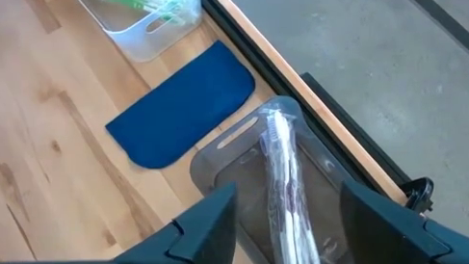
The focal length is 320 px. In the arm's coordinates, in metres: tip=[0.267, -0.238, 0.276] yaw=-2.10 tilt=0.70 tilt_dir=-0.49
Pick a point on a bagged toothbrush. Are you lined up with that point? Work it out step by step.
Bagged toothbrush: pixel (294, 247)
Spot straight below the gripper: (283, 234)
Offset right in the image ~ 0.011 m
Offset up in the image ~ -0.012 m
Image right, in the arm's axes = (cos(yaw), sin(yaw)) = (cos(-2.10), sin(-2.10)) = (-0.505, -0.863)
Image up, in the arm's axes = (-sin(yaw), cos(yaw)) = (0.863, -0.505)
Move = offset right * image right + offset up * image up = 0.011 * (-0.505, -0.863) + (-0.012) * (0.863, -0.505) = (-0.016, -0.003) m
Goal = tip + move = (0.267, -0.238) + (-0.016, -0.003) = (0.251, -0.241) m
Distance to move = sqrt((-0.016)**2 + (-0.003)**2) = 0.016 m
Lined up (within 0.02 m)? 0.016 < 0.02, so yes
